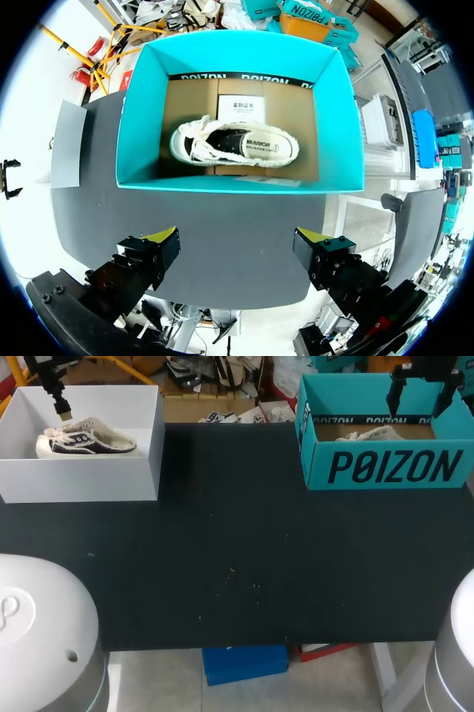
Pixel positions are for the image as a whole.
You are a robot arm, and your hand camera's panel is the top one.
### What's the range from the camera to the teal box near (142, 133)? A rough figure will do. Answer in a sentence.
I'd estimate 0.26 m.

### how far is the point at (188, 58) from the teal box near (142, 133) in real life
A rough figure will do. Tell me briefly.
About 0.19 m, straight-line.

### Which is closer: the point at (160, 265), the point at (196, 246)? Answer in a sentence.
That's the point at (160, 265).

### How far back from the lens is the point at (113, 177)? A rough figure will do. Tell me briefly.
Approximately 0.35 m.

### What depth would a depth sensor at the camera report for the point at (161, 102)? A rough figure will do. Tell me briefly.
Roughly 0.32 m.

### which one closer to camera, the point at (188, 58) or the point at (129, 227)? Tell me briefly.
The point at (188, 58), by the look of it.

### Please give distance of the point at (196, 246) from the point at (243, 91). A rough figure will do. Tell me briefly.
About 0.40 m, straight-line.

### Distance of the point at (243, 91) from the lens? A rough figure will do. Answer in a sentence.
I'd estimate 0.34 m.

